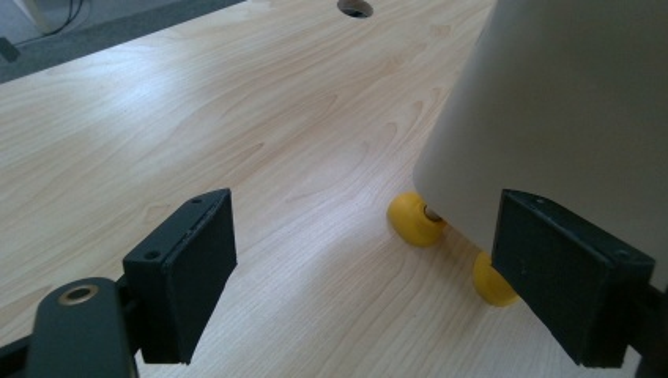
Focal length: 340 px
<question>which one is more distant the surface at 511,16 or the surface at 267,60</question>
<answer>The surface at 267,60</answer>
<question>Check if the surface at 65,226 is closer to camera than the surface at 218,104.</question>
<answer>Yes</answer>
<question>What is the depth value of the surface at 578,197?</question>
<answer>120 millimeters</answer>
<question>Distance from camera: which is greater, the surface at 103,230 or the surface at 534,140?</question>
<answer>The surface at 103,230</answer>
<question>What's the length of the vector from the surface at 65,226 to the surface at 267,60?</question>
<answer>235 millimeters</answer>
